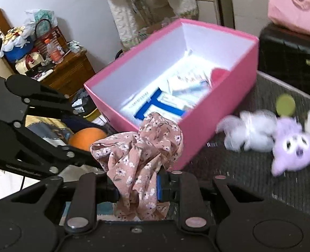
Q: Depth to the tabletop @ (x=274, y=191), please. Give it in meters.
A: roughly 0.252m
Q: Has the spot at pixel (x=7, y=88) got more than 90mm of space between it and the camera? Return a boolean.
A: true
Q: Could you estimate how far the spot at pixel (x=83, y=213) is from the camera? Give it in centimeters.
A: roughly 6.1cm
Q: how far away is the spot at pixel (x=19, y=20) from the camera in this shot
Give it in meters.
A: roughly 1.005m
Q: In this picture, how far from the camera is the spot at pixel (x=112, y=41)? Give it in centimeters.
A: roughly 160.5cm
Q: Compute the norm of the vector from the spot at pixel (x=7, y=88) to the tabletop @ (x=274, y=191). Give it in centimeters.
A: roughly 38.2cm
